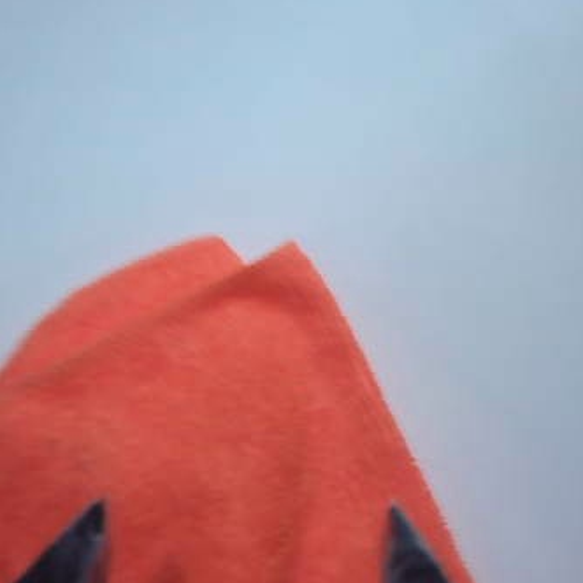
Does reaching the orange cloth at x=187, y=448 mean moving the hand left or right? Left.
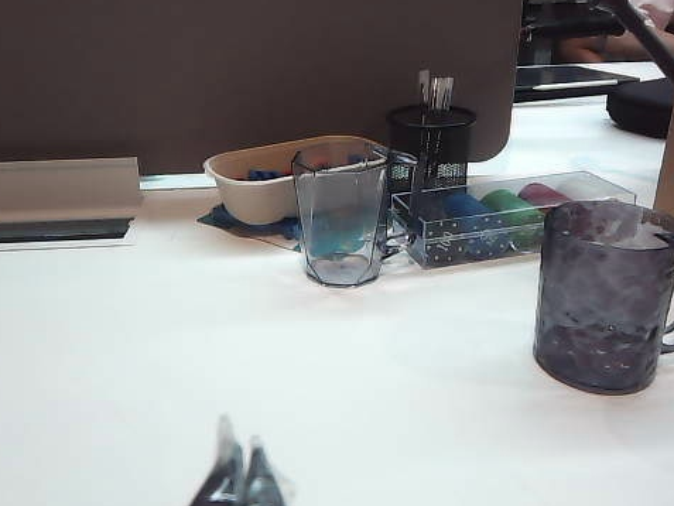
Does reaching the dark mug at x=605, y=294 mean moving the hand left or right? Right.
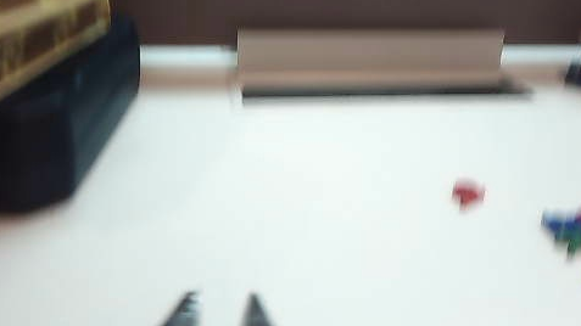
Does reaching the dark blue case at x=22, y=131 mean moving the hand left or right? Left.
